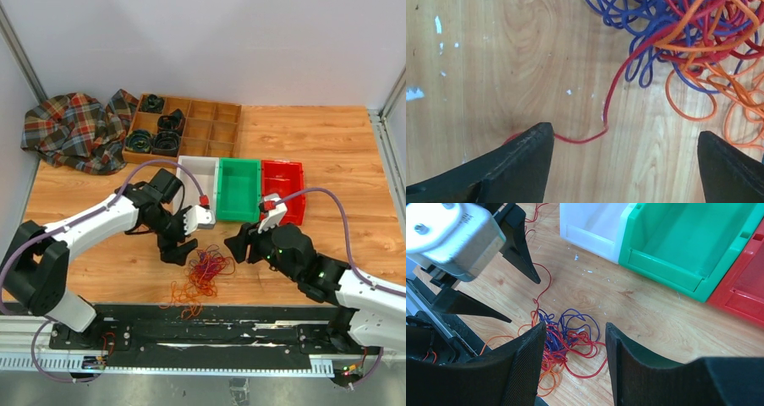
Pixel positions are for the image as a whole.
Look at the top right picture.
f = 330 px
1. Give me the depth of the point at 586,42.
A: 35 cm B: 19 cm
B
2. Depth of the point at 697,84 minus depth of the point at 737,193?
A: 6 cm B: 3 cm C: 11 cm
C
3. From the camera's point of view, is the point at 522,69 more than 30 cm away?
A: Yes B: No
B
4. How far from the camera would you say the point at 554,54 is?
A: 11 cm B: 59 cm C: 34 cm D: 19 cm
D
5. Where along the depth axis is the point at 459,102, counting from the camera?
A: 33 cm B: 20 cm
B
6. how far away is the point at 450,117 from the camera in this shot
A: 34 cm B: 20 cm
B
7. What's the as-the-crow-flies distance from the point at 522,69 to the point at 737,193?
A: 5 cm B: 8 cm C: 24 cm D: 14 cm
D
